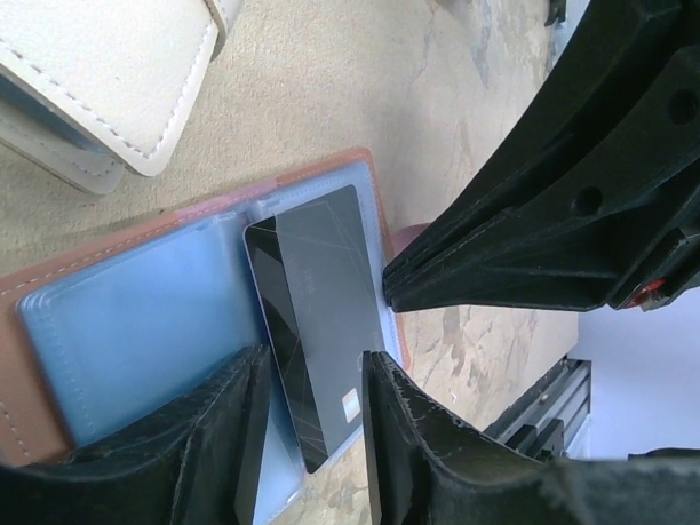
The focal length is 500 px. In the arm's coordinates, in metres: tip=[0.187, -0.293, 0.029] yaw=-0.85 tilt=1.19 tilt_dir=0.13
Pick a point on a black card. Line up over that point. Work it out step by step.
Black card: pixel (307, 243)
Going straight down, the gripper lands at: (293, 356)
Gap right in the picture: about 0.002 m
Gap up in the picture: about 0.036 m
Picture right, in the arm's axes = (cos(yaw), sin(yaw)) = (cos(-0.85), sin(-0.85)) = (0.660, -0.751)
Picture up, in the arm's axes = (-sin(yaw), cos(yaw)) = (0.751, 0.660)
Move = gap right * picture right + gap up * picture up = 0.002 * (0.660, -0.751) + 0.036 * (0.751, 0.660) = (0.028, 0.022) m
Target = tip + move = (0.187, -0.293) + (0.028, 0.022) = (0.215, -0.271) m
Length of the move = sqrt(0.028^2 + 0.022^2) = 0.036 m
Already lined up (within 0.02 m)? 0.036 >= 0.02, so no
